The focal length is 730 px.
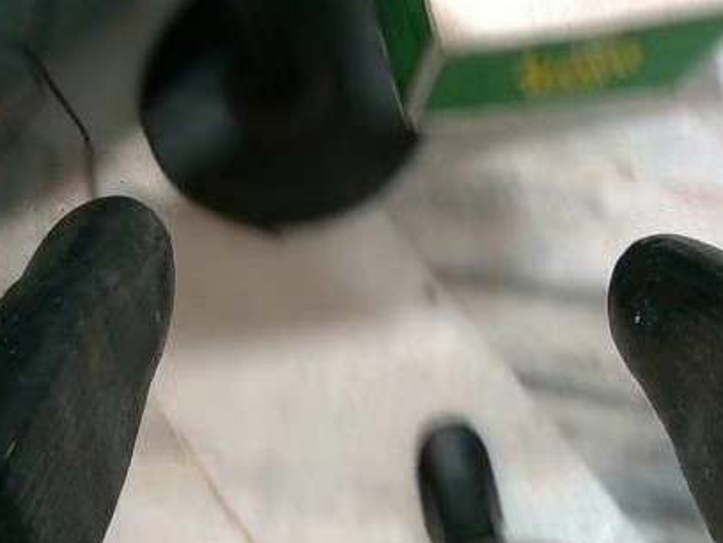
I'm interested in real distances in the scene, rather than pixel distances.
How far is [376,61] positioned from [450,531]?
0.45 meters

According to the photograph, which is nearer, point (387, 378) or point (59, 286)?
point (59, 286)

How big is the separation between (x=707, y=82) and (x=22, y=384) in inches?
31.41

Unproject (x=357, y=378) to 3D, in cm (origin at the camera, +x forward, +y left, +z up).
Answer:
(69.5, 0.4, -10.2)

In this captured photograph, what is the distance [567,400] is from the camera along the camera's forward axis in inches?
27.11

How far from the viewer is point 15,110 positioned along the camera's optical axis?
2.462ft

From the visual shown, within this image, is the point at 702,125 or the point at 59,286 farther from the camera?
the point at 702,125

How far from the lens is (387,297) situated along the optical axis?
27.79 inches

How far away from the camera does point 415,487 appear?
68.1 cm

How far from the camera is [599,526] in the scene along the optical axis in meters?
0.67

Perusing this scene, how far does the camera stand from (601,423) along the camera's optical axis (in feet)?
2.25

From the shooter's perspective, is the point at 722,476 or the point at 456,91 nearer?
the point at 722,476

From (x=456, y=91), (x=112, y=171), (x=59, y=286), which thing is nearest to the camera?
(x=59, y=286)

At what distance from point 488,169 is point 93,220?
65.9 centimetres

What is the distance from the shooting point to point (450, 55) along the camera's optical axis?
21.86 inches

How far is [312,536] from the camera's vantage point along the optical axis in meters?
0.68

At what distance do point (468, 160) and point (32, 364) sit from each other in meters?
0.68

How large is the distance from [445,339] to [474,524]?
0.543ft

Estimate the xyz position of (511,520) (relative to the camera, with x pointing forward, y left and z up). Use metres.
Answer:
(0.676, -0.137, -0.227)

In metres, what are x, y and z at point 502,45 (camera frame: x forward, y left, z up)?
(0.554, -0.112, 0.178)

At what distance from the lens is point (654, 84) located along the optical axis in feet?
2.27

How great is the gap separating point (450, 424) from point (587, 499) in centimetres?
14.2

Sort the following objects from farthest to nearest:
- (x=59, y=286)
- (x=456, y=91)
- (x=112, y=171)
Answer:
(x=112, y=171)
(x=456, y=91)
(x=59, y=286)
